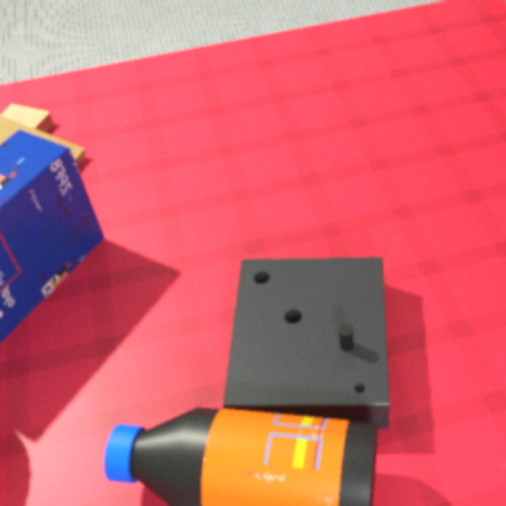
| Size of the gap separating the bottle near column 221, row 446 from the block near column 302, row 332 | 0.6 centimeters |
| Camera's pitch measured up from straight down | 43 deg |
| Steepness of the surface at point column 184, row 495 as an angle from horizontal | 63 deg |
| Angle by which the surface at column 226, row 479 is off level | 40 deg |
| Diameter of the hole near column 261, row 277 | 1.1 centimeters |
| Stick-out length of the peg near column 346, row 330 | 1.6 centimeters |
